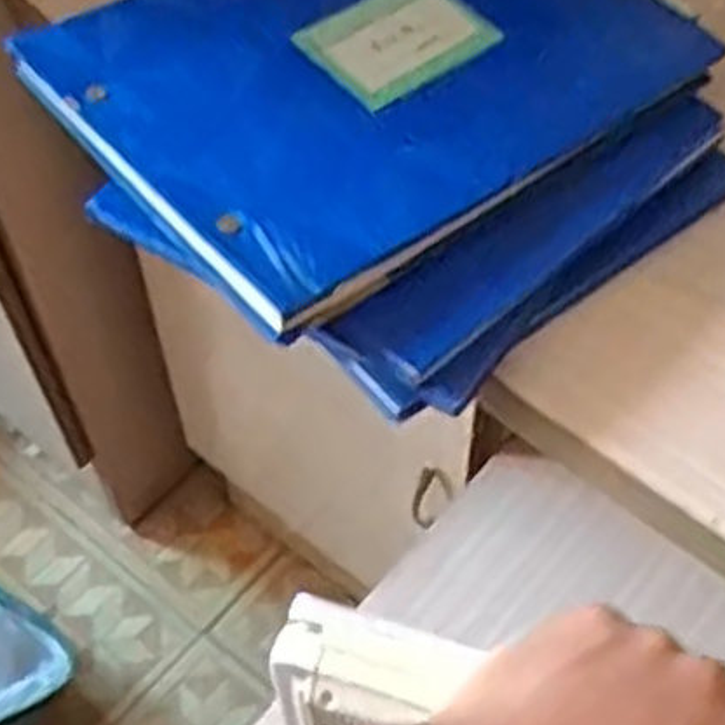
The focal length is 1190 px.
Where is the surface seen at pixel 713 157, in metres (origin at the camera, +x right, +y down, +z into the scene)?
(0.166, -0.097, 0.556)

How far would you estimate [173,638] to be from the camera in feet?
3.625

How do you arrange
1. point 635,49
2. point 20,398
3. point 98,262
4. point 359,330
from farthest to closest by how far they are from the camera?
point 20,398, point 98,262, point 635,49, point 359,330

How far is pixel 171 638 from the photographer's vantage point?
1106mm

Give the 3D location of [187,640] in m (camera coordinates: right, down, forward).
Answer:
(-0.161, 0.257, 1.106)

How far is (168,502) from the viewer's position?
1.168 meters

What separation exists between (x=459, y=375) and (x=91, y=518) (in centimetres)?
77.0

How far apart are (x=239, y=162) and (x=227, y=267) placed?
50 mm

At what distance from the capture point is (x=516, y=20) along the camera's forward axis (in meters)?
0.573

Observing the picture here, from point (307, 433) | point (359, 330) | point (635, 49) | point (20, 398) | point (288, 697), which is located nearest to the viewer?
point (288, 697)

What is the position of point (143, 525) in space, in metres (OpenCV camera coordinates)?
(-0.212, 0.159, 1.171)

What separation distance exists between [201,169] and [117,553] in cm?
72.6

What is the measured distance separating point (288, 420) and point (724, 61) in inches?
24.15

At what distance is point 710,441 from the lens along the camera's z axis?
490mm

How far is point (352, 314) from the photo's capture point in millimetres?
482

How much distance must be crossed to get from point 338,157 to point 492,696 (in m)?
0.242

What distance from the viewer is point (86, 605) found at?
44.87 inches

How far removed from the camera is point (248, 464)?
43.43 inches

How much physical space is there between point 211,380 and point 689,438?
620mm

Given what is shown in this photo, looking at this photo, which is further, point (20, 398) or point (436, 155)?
point (20, 398)

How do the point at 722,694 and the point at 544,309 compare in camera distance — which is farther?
the point at 544,309

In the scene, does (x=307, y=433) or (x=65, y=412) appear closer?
(x=65, y=412)

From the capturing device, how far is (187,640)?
110.6 centimetres
